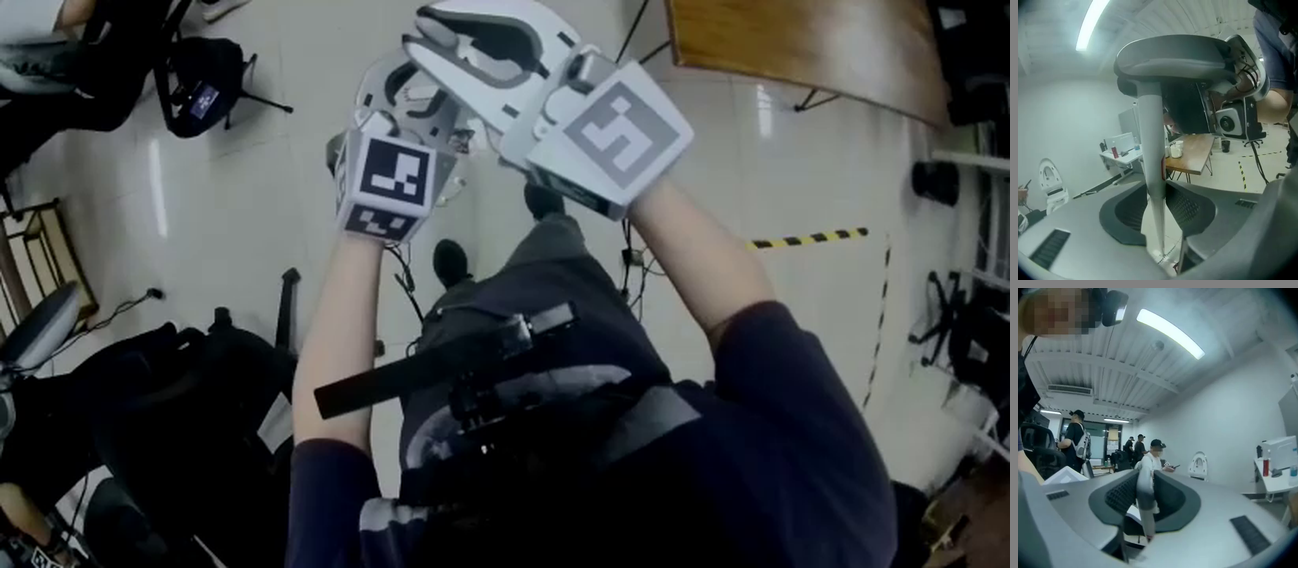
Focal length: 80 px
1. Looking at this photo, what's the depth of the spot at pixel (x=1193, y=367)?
1.73 metres
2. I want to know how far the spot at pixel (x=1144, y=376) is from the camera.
1.72 metres
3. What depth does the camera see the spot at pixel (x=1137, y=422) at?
4.51 metres
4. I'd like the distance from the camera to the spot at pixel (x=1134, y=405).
3.29 metres
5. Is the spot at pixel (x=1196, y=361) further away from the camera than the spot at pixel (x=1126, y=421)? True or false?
false
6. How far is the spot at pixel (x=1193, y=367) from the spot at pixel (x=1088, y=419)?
4.78 metres
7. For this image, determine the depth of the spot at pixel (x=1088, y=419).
3.31 metres
